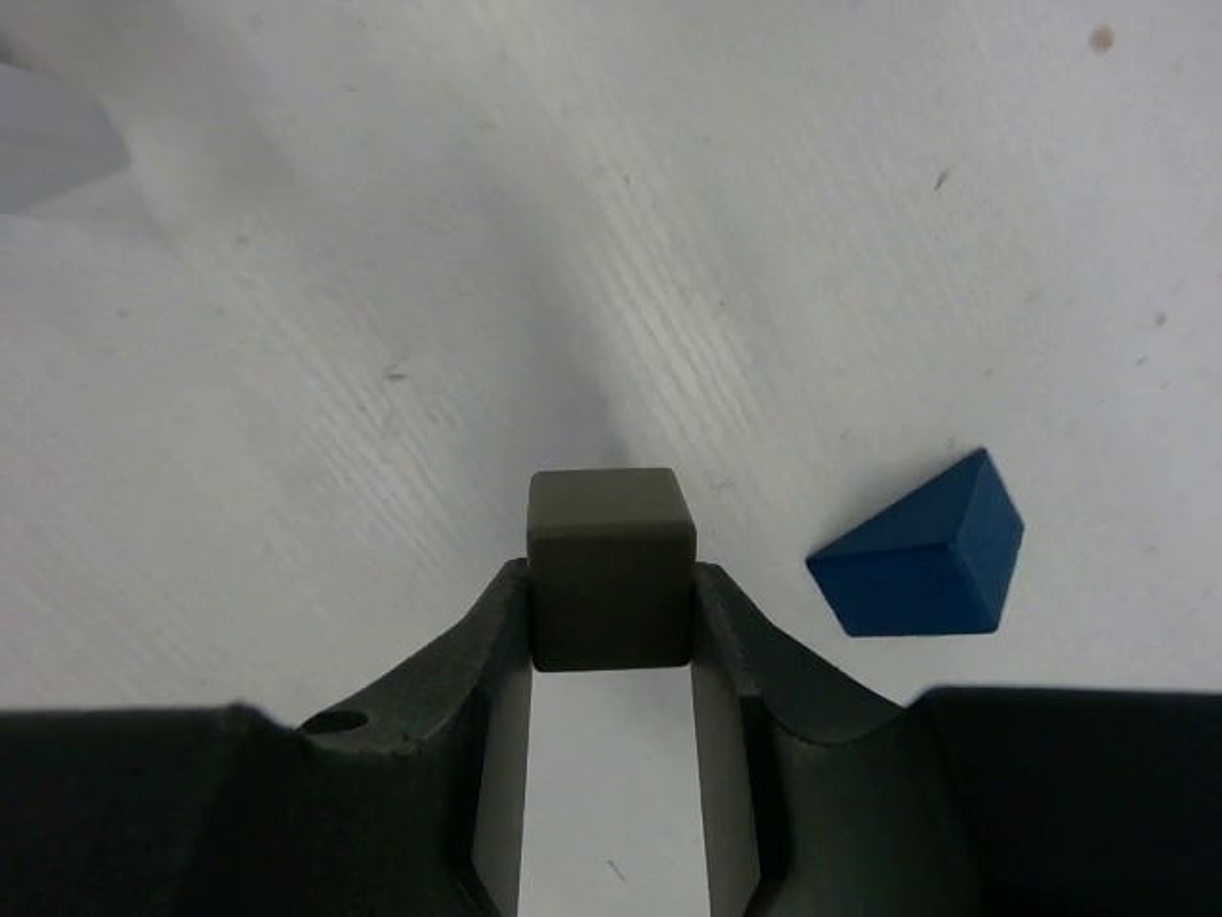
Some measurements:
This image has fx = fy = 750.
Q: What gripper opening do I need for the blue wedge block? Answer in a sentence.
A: The estimated width of the blue wedge block is 37 millimetres.
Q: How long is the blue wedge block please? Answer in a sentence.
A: The longest side of the blue wedge block is approximately 55 millimetres.
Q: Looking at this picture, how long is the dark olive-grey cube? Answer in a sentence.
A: Measured along its longest side, the dark olive-grey cube is about 41 millimetres.
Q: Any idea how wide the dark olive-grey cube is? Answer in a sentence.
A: For the dark olive-grey cube, the width is 29 millimetres.
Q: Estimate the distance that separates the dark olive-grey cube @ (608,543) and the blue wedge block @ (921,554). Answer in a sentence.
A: distance from the dark olive-grey cube to the blue wedge block is roughly 88 millimetres
